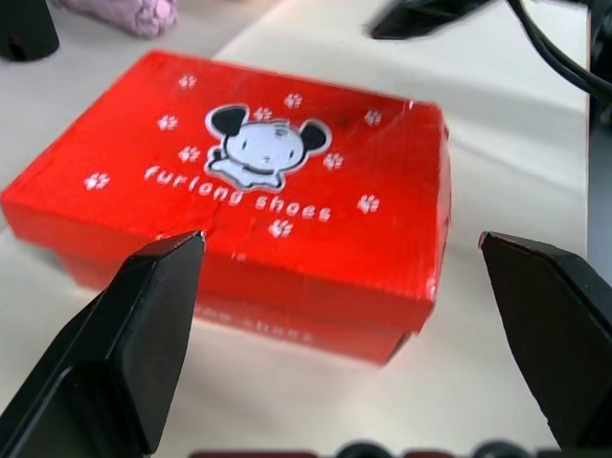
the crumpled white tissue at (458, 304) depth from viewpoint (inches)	not visible
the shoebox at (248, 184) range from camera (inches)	7.5
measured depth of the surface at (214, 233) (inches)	6.7
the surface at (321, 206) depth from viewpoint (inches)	7.2
